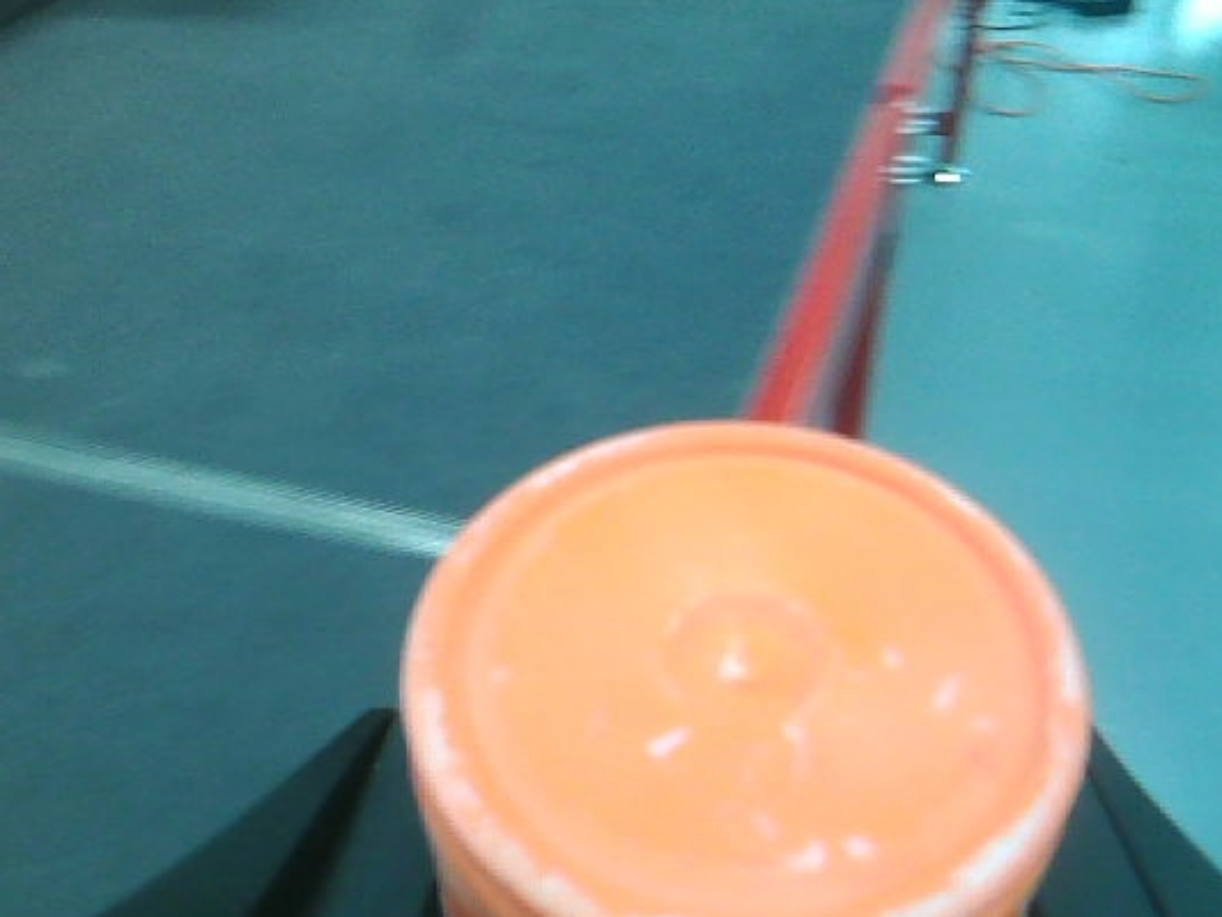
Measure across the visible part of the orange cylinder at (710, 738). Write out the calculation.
Physical size ≈ 4.9 cm
Edge pixels: (407, 738), (1087, 738)
Size in the image = 1087 - 407 = 680 px
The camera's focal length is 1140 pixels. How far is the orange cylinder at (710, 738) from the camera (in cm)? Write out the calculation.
Depth = focal length * physical size / size in the image = 1140 * 4.9 / 680 = 8.2 cm
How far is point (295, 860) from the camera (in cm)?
8.8
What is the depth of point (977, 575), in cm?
9.3
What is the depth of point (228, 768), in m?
0.478
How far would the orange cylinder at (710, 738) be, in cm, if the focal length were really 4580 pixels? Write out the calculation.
Depth = focal length * physical size / size in the image = 4580 * 4.9 / 680 = 33.0 cm
